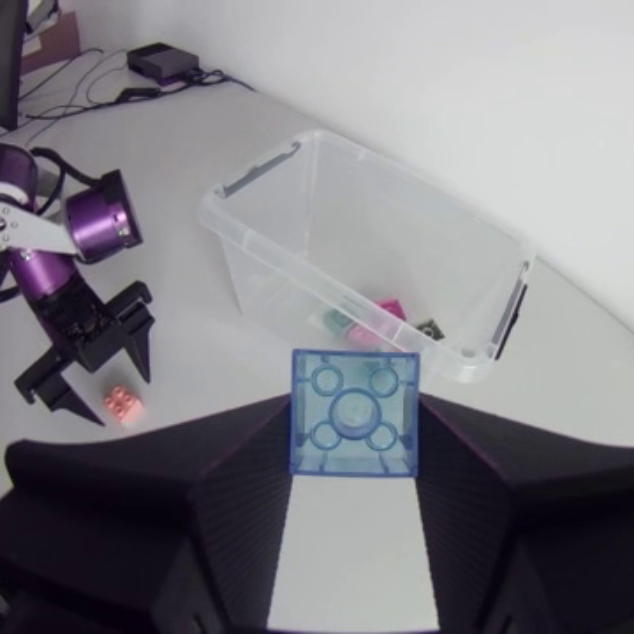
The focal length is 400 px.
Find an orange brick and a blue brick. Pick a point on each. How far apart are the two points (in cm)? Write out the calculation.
Orange brick: pixel (124, 404), depth ~ 35.4 cm
Blue brick: pixel (356, 414), depth ~ 9.9 cm
Difference across the image ~ 25.6 cm
Depth difference = 35.4 - 9.9 = 25.5 cm
Distance = sqrt(difference across the image**2 + depth difference**2) = sqrt(25.6**2 + 25.5**2) = 36.1 cm
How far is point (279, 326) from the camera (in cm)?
43.2
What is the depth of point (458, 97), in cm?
58.1
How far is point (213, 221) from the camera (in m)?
0.322
